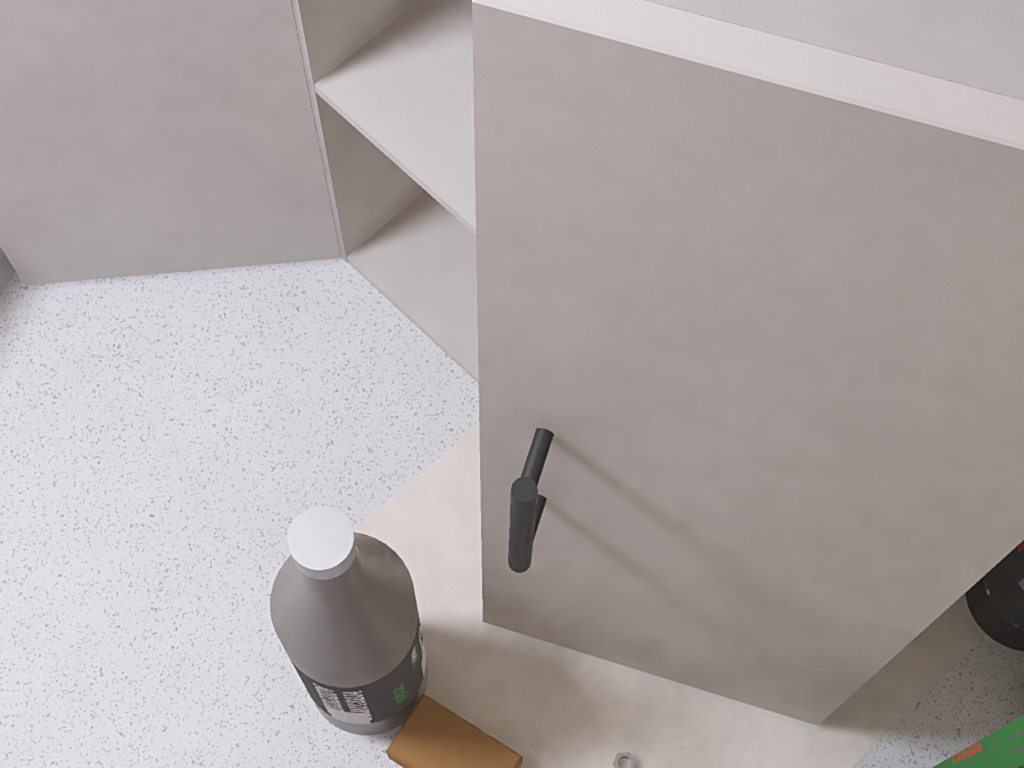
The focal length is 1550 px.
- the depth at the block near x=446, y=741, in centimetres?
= 93.8
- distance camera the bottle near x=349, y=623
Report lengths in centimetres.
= 77.0
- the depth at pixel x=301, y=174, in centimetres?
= 98.1
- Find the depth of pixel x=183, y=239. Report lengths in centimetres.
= 104.4
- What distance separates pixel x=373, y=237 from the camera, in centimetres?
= 109.3
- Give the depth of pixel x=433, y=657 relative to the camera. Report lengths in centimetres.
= 98.8
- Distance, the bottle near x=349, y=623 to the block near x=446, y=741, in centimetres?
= 19.9
